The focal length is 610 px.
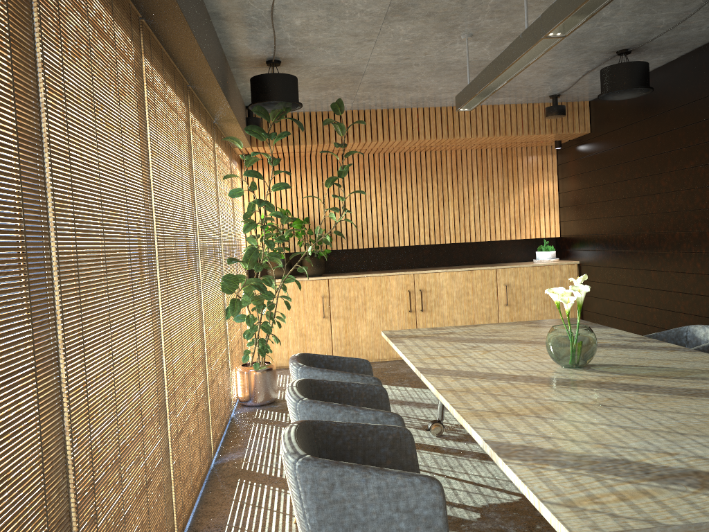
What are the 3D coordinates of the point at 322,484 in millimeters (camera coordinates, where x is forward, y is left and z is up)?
(2362, 124, -840)

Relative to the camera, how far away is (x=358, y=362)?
15.7ft

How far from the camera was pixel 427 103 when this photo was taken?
26.3 feet

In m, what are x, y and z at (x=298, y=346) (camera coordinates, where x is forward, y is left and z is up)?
(8.74, 0.79, -1.14)

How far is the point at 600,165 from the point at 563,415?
20.8 ft

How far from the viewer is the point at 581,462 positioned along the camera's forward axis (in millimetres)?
2170

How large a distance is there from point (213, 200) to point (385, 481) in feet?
13.7

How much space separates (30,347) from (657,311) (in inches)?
273

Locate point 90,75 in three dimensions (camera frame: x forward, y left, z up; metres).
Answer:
(2.51, 1.08, 0.78)

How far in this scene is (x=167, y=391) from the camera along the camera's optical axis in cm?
355

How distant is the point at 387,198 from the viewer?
9.38 m

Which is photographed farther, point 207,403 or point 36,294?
point 207,403

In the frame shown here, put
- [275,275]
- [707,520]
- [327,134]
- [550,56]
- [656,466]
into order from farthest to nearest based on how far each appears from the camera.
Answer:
[275,275], [327,134], [550,56], [656,466], [707,520]

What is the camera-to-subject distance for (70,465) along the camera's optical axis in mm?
2081

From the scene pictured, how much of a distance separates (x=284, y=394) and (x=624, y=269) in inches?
178

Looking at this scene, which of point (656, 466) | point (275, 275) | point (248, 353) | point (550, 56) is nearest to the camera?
point (656, 466)

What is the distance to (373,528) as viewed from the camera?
238cm

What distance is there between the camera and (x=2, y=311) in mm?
1666

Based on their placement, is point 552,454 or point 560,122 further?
point 560,122

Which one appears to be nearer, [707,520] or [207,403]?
[707,520]

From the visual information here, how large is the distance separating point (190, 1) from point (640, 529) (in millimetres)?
3540

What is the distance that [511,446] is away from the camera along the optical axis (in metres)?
2.37

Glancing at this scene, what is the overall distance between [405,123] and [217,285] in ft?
12.3
